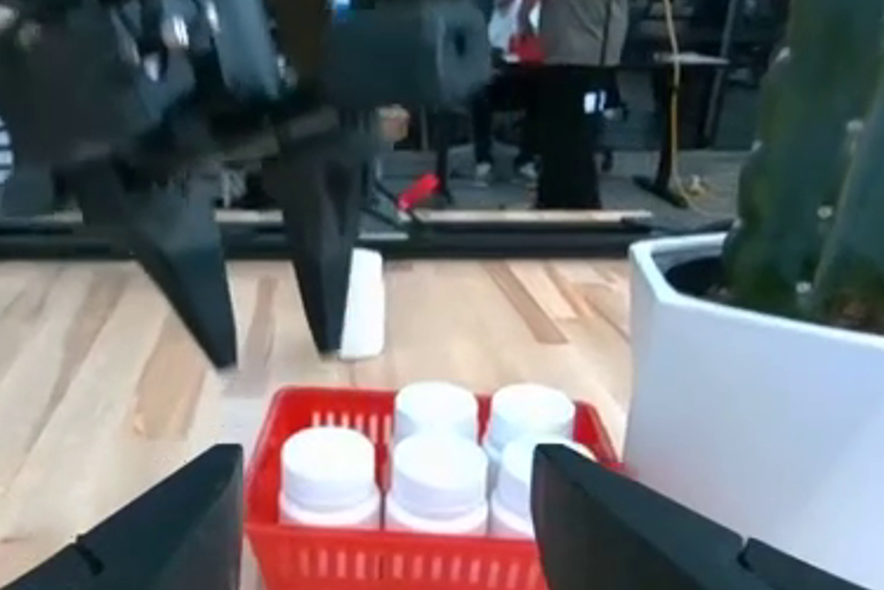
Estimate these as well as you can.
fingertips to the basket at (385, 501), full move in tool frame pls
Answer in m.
Right 0.008 m; down 0.099 m; forward 0.160 m
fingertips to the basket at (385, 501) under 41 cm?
Yes
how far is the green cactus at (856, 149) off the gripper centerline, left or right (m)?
Right 0.153 m
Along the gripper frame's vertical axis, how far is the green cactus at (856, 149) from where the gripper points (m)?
Up 0.033 m
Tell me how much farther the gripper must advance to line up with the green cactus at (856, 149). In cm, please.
Approx. 15.2 cm
